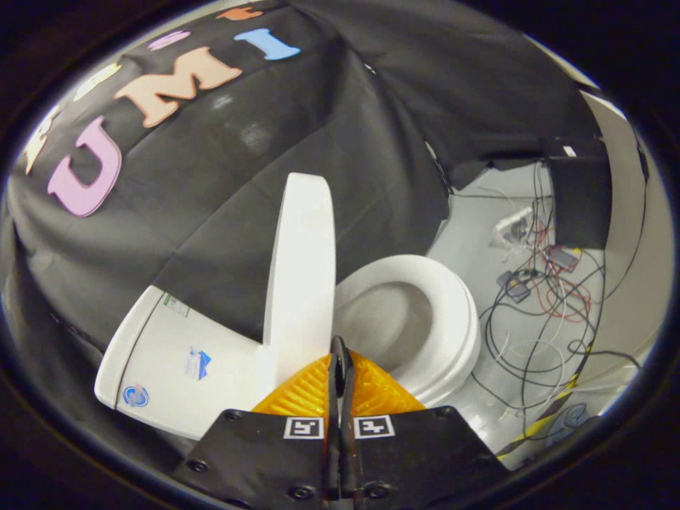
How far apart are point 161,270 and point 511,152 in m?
1.477

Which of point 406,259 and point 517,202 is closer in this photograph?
point 406,259

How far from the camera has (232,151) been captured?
568 millimetres

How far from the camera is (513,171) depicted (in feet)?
2.949

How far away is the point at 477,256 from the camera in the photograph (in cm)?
77.7

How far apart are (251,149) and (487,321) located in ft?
3.022

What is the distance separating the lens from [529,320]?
0.464 metres

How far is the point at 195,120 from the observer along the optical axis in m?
0.464

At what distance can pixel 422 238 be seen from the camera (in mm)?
989

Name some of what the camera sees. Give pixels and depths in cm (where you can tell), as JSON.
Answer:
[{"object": "toilet lid", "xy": [299, 269]}, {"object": "bowl", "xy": [442, 319], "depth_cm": 30.4}]

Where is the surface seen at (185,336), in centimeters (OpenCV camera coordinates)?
(-30.1, 17.9, 35.2)

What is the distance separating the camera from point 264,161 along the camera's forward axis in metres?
0.629

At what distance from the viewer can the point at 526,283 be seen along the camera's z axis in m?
0.542

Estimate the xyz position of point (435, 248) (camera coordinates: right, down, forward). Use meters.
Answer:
(0.422, -0.033, 0.962)

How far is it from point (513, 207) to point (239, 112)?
111.3 cm

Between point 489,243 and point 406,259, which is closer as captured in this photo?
point 406,259

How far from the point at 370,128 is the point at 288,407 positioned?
0.946 metres

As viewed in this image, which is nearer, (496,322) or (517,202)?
(496,322)
